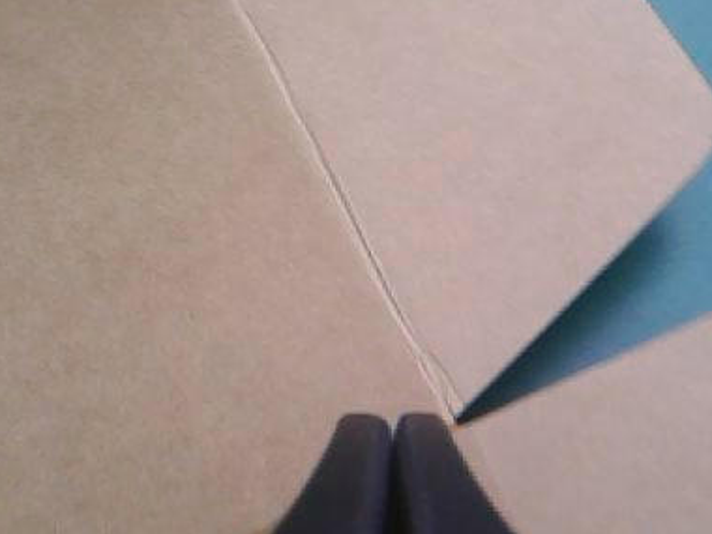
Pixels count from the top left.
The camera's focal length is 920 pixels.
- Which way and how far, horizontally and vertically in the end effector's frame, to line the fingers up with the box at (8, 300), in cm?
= left by 10.1 / down by 3.0
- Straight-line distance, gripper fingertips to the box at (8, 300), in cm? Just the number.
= 16.1
